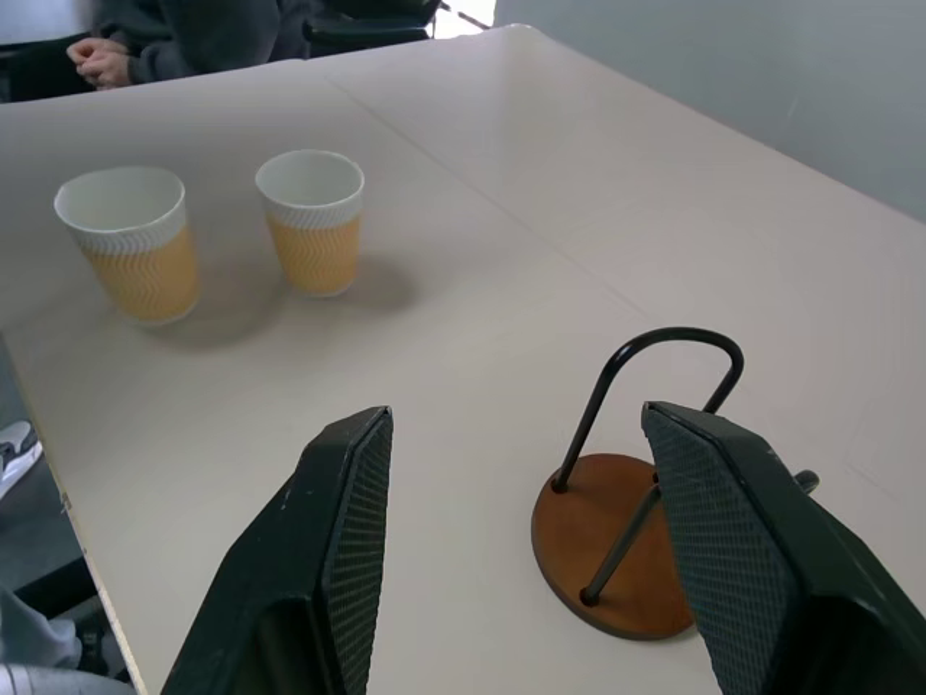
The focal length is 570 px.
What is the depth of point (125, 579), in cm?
27.3
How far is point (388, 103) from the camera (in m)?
0.652
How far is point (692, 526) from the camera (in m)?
0.086
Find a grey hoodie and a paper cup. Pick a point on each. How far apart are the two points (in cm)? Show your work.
Grey hoodie: at (175, 36), depth ≈ 89.0 cm
Paper cup: at (310, 188), depth ≈ 40.6 cm
Gap in the image plane ≈ 51.0 cm
Depth gap = 89.0 − 40.6 = 48.4 cm
Distance = √(gap in the image plane² + depth gap²) = √(51.0² + 48.4²) = 70.3 cm
